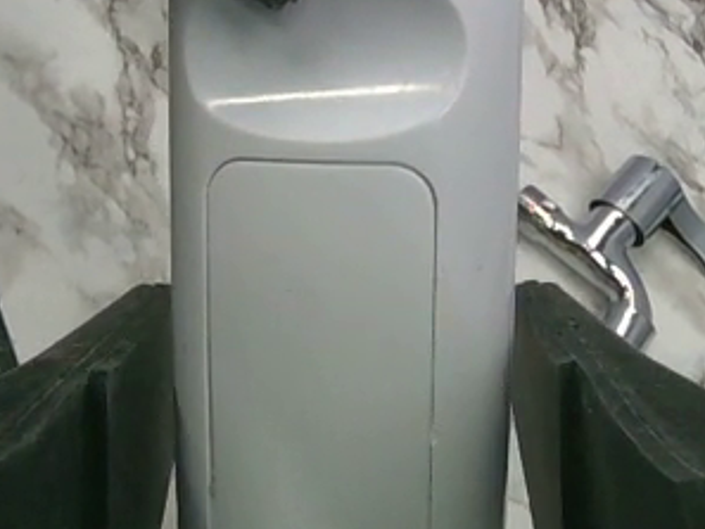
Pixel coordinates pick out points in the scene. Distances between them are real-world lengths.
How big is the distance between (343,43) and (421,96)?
0.011 metres

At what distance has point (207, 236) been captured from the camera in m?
0.113

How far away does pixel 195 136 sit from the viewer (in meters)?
0.111

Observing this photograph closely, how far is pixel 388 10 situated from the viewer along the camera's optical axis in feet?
0.341

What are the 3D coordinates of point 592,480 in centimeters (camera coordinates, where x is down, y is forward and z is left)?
(2.2, 9.5, -2.4)

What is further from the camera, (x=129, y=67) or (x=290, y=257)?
(x=129, y=67)

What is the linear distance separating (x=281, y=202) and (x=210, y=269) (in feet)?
0.040

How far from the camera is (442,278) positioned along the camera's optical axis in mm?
112

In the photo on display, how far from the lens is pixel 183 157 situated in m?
0.113

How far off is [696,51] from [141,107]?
0.888ft

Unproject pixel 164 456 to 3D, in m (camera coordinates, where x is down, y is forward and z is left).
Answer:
(0.027, 0.136, 0.027)

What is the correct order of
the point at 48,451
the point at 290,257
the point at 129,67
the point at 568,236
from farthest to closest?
the point at 129,67 > the point at 568,236 > the point at 290,257 > the point at 48,451

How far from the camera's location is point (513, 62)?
111 mm

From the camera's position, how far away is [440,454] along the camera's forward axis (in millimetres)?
116

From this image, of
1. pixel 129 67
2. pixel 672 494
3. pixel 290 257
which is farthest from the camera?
pixel 129 67

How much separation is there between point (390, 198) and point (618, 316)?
0.925 feet

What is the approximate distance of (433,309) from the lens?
0.112 metres

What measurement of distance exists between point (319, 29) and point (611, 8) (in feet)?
1.287

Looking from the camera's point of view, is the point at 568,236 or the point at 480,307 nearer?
the point at 480,307

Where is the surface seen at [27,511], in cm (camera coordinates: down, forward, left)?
(2.2, 8.6, 2.9)

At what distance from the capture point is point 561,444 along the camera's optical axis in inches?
4.30

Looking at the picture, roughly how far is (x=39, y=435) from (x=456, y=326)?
0.049 metres

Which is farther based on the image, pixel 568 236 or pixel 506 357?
pixel 568 236
